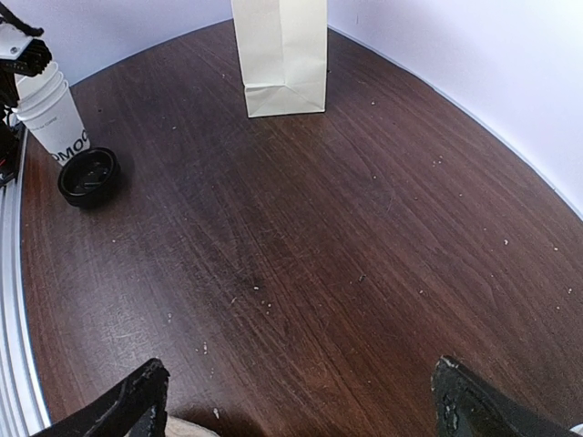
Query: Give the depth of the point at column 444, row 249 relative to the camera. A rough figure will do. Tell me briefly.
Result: It's about 31 cm away.
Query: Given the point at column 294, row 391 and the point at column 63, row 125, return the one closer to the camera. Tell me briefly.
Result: Looks like the point at column 294, row 391.
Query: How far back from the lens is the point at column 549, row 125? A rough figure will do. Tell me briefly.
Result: Approximately 34 cm.
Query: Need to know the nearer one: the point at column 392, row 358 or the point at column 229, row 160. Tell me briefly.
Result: Should be the point at column 392, row 358.
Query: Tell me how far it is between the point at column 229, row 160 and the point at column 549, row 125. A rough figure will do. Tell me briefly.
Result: That's roughly 47 cm.
